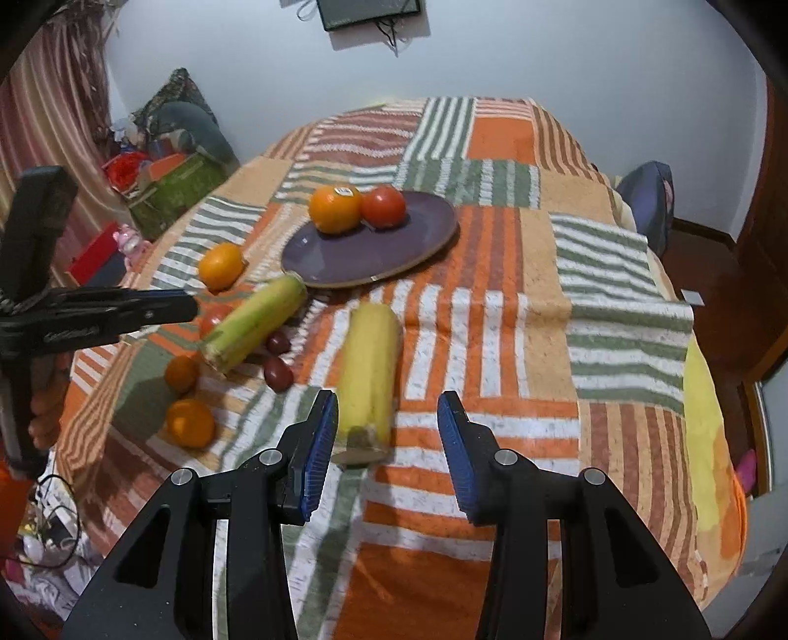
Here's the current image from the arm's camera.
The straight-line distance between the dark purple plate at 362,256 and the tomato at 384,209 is 5.8 cm.
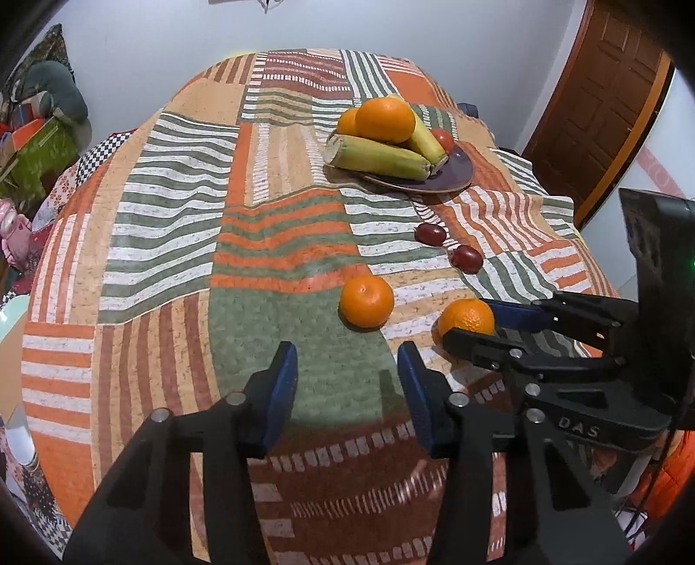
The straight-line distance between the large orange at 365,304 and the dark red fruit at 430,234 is 10.4 cm.
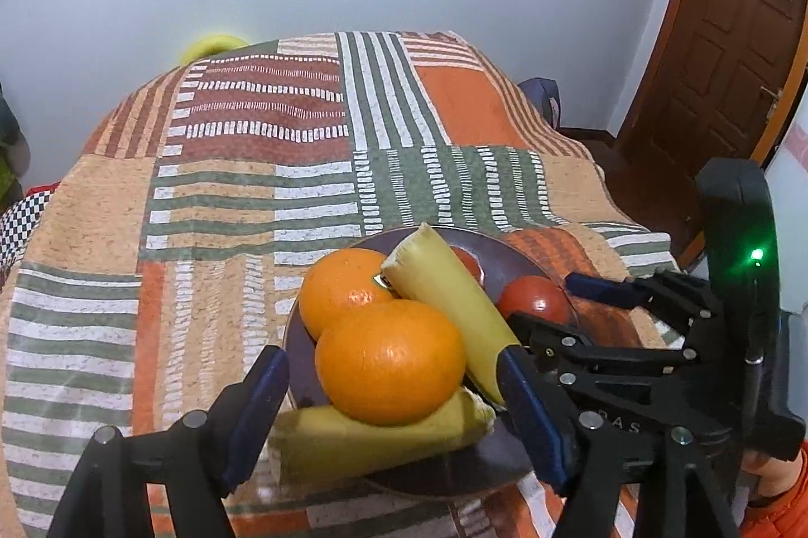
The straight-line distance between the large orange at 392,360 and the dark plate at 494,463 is 10.1 cm.
